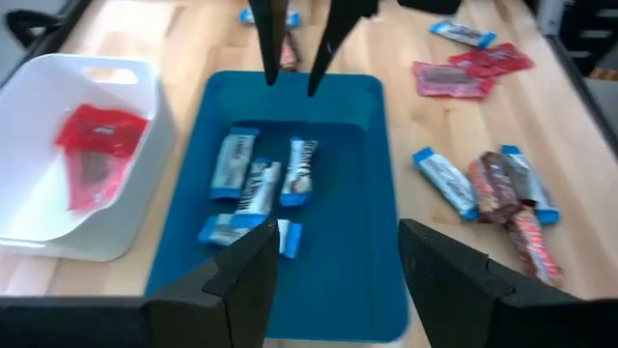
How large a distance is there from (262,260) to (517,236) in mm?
296

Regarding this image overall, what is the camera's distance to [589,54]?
2.007 ft

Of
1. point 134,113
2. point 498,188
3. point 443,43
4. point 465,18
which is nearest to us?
point 498,188

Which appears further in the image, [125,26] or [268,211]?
[125,26]

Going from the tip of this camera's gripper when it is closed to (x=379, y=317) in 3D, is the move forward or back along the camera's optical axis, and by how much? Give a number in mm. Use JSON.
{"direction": "forward", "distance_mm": 151}

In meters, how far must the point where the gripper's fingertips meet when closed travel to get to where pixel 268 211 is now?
0.204

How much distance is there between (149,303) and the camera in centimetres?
3.6

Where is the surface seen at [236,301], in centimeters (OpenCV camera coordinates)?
(-1.5, 2.5, 6.3)

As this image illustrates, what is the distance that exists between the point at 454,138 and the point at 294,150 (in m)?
0.193

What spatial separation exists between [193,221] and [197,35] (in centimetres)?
31.8

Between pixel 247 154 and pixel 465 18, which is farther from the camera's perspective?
pixel 465 18

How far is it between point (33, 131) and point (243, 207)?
0.235 metres

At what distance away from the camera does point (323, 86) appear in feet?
1.113

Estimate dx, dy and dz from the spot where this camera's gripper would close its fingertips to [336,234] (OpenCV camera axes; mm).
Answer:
(14, 37, 199)

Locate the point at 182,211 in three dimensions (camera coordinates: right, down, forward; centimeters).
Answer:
(-11.2, 2.9, 26.9)

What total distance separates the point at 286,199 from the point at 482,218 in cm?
19.0

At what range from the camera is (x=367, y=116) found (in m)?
0.364

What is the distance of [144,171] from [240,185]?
0.094 metres

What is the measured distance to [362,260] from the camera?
0.969ft

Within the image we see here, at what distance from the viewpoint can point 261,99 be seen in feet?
1.165

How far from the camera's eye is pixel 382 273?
0.271m

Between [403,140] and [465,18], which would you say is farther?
[465,18]

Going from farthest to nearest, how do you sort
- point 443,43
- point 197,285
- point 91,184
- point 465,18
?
point 465,18 > point 443,43 > point 91,184 > point 197,285

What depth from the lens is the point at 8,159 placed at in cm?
29.7

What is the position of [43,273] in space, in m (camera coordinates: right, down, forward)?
(-0.248, 0.089, 0.286)

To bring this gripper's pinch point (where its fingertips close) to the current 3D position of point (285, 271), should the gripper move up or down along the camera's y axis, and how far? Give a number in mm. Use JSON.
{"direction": "down", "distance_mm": 68}

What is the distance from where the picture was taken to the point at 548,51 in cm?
45.6
